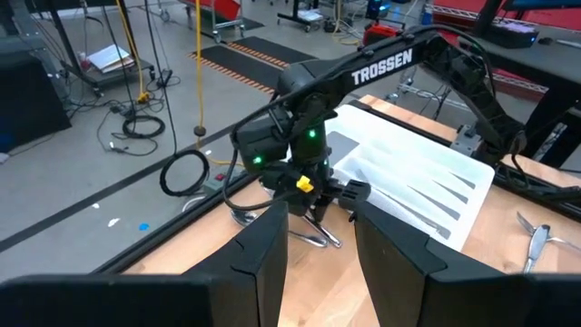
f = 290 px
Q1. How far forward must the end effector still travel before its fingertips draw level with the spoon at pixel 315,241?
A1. Approximately 0.341 m.

